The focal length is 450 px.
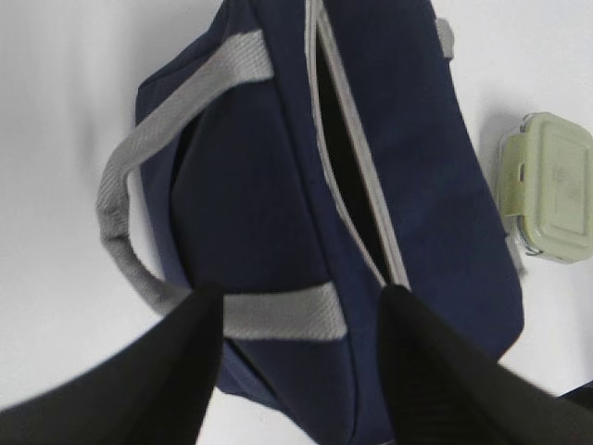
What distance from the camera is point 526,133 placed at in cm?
43.4

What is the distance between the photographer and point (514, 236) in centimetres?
44.1

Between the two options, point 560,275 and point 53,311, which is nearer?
point 53,311

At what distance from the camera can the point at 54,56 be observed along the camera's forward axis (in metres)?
0.323

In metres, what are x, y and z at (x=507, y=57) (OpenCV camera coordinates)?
(0.219, -0.155, 0.478)

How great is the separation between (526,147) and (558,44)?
0.538 feet

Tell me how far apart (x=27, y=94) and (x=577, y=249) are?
48.4cm

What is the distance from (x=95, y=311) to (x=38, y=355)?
0.138 ft

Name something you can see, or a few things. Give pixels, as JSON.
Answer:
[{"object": "lunch bag", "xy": [306, 233]}]

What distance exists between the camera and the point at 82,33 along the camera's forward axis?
1.086 feet

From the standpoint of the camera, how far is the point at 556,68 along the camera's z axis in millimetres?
503

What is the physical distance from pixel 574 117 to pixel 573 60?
0.216 feet

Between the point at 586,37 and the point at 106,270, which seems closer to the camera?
the point at 106,270

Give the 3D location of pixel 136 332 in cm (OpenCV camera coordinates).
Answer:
(-11.2, 8.8, 32.2)

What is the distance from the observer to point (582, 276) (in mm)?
480

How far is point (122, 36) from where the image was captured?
340 millimetres

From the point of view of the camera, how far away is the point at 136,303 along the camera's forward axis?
32.3 centimetres

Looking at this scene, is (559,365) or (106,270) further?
(559,365)
